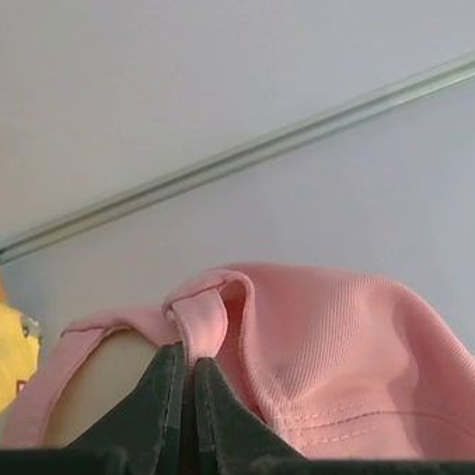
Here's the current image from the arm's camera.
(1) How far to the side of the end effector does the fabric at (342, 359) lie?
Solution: 47 mm right, approximately.
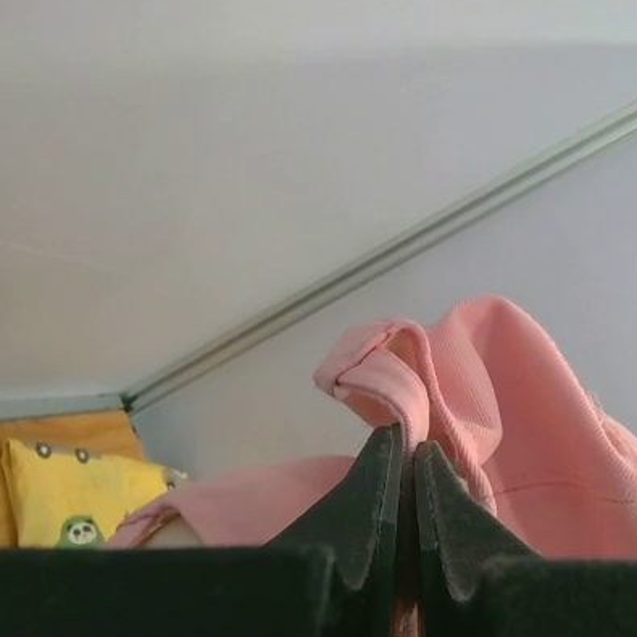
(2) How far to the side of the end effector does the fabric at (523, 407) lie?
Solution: 35 mm right, approximately.
